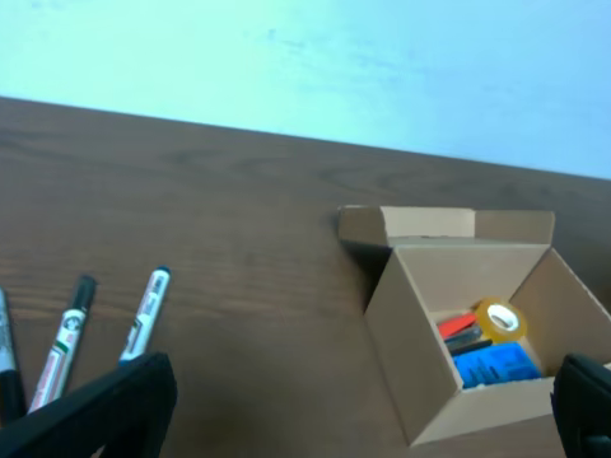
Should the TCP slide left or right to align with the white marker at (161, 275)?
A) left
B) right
A
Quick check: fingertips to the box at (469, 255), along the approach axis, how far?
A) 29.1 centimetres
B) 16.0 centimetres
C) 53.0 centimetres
A
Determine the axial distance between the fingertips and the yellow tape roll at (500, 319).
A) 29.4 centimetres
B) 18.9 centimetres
A
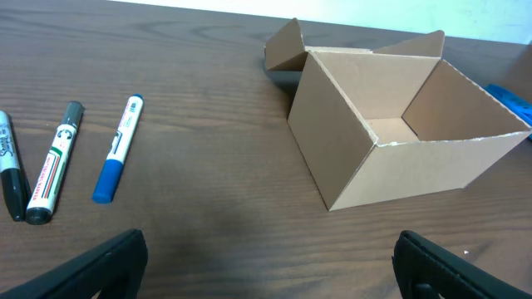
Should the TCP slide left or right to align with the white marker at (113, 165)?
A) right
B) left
B
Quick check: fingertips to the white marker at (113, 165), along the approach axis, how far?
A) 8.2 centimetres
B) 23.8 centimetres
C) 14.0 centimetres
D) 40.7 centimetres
C
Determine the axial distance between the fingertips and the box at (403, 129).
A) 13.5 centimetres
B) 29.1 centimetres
B
